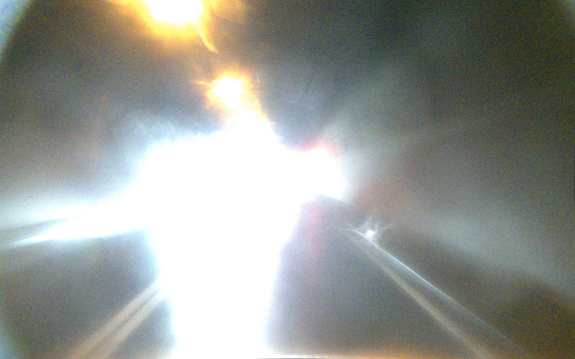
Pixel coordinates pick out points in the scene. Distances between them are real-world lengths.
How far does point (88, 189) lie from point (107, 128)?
9.39 feet

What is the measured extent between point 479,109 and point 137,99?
1632cm

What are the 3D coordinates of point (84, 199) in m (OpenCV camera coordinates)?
(-7.15, 0.75, 16.59)

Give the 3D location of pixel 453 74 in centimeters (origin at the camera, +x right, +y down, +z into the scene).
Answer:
(317, -191, 953)

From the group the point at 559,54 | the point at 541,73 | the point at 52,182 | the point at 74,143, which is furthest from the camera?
the point at 74,143

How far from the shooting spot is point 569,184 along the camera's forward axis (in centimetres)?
591

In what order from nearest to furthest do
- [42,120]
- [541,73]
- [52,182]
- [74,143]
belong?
[541,73] < [42,120] < [52,182] < [74,143]

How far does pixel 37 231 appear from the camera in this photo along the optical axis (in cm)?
1320

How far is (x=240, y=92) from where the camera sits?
21071 mm

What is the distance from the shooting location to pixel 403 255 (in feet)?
26.6

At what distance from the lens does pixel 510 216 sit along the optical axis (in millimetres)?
7367

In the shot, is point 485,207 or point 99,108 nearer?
point 485,207

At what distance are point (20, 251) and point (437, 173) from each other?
352 inches

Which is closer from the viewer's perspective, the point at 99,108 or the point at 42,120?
the point at 42,120

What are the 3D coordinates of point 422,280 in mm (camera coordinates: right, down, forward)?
(1908, 1454, 7082)

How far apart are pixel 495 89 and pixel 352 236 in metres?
5.56

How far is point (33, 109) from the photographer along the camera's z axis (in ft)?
41.4

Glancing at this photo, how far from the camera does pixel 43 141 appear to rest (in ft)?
45.5

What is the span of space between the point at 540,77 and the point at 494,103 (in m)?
1.48

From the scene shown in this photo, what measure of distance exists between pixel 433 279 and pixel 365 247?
3.69m

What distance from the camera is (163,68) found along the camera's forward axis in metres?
16.6

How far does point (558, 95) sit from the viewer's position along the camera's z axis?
6.13 m

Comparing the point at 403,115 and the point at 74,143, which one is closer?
the point at 403,115
